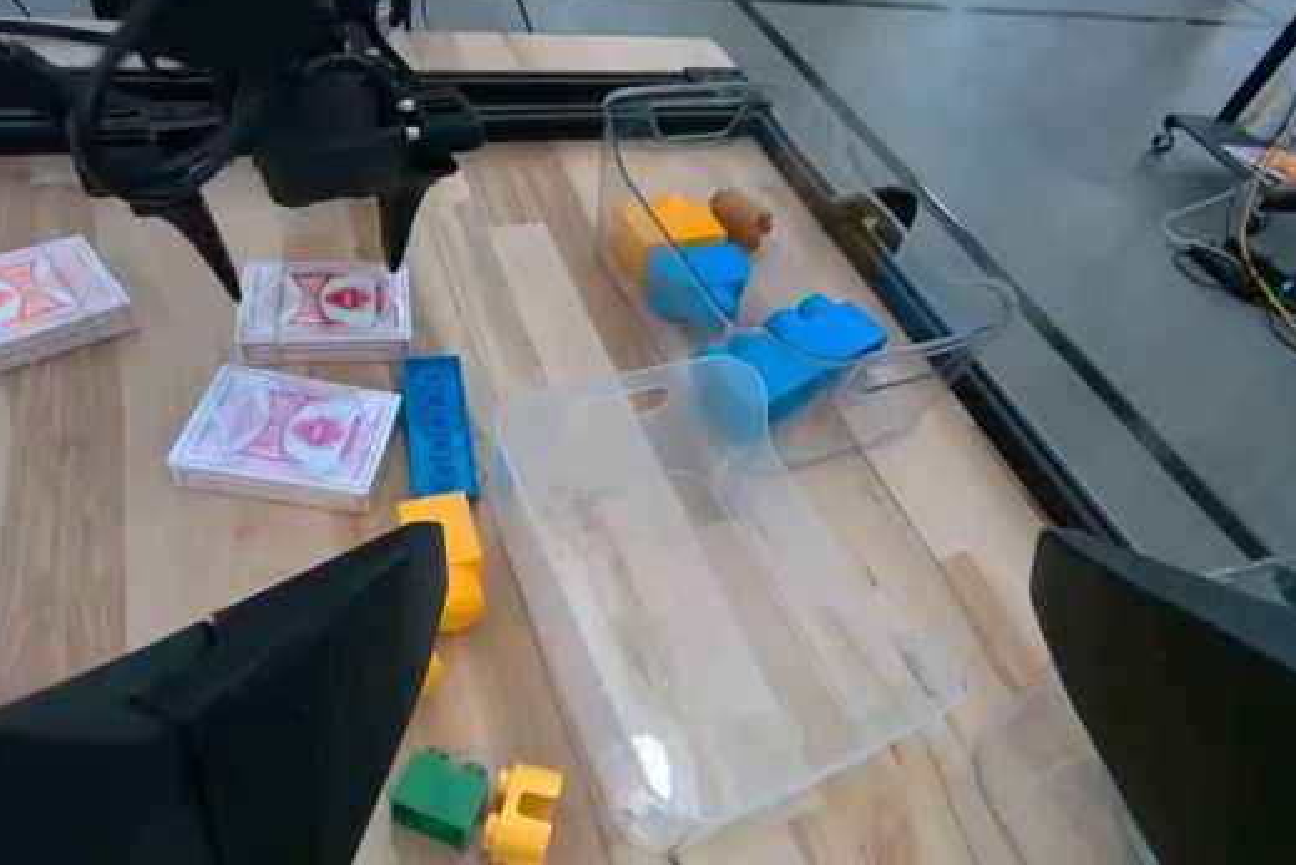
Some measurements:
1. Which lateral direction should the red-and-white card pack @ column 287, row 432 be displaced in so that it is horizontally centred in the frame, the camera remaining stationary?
Right
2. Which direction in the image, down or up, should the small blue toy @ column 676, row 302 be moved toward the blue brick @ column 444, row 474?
Down
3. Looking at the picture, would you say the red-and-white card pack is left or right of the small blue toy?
Left
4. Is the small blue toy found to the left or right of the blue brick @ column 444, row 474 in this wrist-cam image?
Right
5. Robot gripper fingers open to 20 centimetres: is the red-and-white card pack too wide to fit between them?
No
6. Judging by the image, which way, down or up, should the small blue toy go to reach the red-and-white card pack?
Down
